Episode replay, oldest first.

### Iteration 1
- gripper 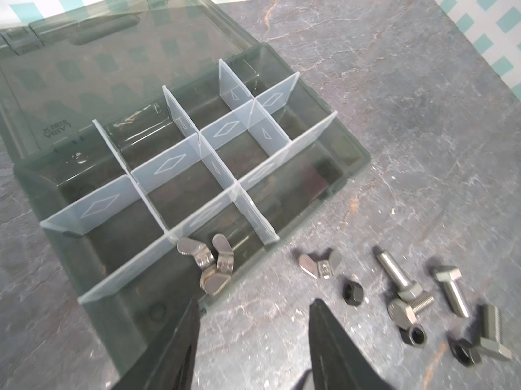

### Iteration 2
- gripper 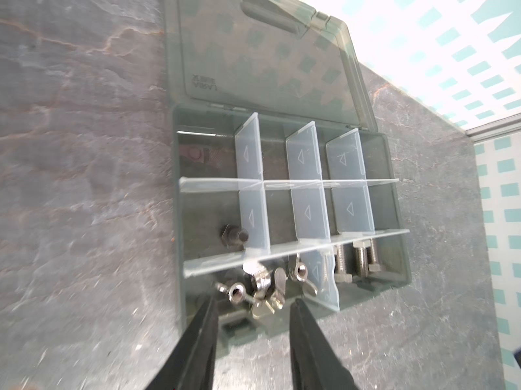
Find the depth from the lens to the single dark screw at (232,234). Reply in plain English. From the lens, the single dark screw at (232,234) is about 0.222 meters away.
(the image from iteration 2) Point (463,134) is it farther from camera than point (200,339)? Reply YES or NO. YES
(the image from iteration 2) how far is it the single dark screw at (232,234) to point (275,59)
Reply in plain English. The segment joining the single dark screw at (232,234) and point (275,59) has a length of 0.237 meters.
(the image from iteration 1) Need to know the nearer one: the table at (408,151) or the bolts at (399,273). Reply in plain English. Of the table at (408,151) and the bolts at (399,273), the one in front from the camera's view is the bolts.
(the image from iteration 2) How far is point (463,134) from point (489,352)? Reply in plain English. In the real scene, point (463,134) and point (489,352) are separated by 0.466 meters, point to point.
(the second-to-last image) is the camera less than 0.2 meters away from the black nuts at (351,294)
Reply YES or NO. NO
